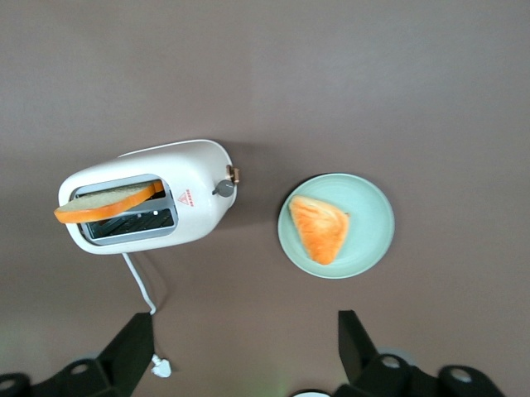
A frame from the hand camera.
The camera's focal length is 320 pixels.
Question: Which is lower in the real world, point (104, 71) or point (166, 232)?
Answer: point (104, 71)

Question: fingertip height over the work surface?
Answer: 42.5 centimetres

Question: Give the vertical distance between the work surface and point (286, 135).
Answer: 0.0 centimetres

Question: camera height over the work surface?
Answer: 55.8 centimetres

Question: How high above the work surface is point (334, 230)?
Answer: 4.2 centimetres

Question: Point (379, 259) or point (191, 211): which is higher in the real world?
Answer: point (191, 211)

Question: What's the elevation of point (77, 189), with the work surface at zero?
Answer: 16.1 centimetres

